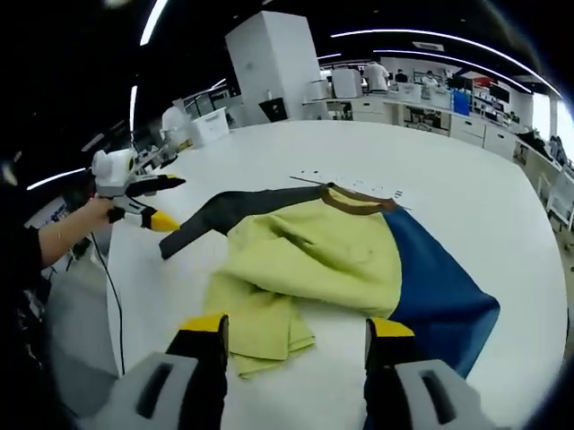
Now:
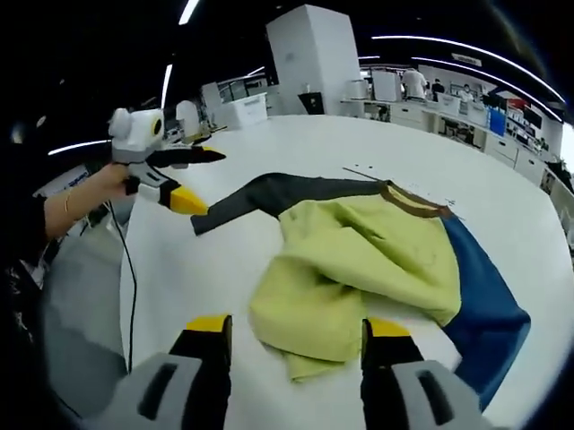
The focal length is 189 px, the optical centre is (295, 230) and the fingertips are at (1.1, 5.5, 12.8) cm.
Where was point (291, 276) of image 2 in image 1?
[228, 289]
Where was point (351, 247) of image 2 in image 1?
[281, 257]
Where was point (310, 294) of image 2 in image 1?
[246, 303]
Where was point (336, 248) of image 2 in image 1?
[267, 259]
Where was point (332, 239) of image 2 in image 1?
[264, 251]
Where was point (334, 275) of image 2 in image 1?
[263, 285]
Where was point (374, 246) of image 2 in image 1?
[304, 252]
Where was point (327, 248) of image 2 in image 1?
[259, 260]
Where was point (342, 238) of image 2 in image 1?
[274, 249]
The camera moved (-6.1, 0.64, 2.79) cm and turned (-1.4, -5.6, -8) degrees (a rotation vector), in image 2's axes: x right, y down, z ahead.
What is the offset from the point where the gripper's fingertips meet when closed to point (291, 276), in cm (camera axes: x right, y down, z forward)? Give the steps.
Match in image 1: (228, 289)
Lens distortion: too large to triangulate
Depth ≈ 17.7 cm
Right of the camera = (x - centre x) × depth / focal length = (291 - 295) × 17.7 / 189 = -0.4 cm
Down from the camera = (y - centre y) × depth / focal length = (276 - 230) × 17.7 / 189 = 4.3 cm
From the fingertips = (right, down, depth) - fingertips = (-0.4, 4.3, 17.7) - (1.1, 5.5, 12.8) = (-1.5, -1.2, 4.9) cm
Is that point where the fingertips would close? no
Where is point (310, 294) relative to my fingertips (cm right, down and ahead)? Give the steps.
Match in image 1: (246, 303)
Lens distortion: too large to triangulate
Depth ≈ 17.9 cm
Right of the camera ≈ 1.6 cm
Down from the camera ≈ 6.3 cm
From the fingertips = (right, down, depth) - fingertips = (1.6, 6.3, 17.9) - (1.1, 5.5, 12.8) = (0.5, 0.8, 5.1) cm
Is that point where the fingertips would close? no
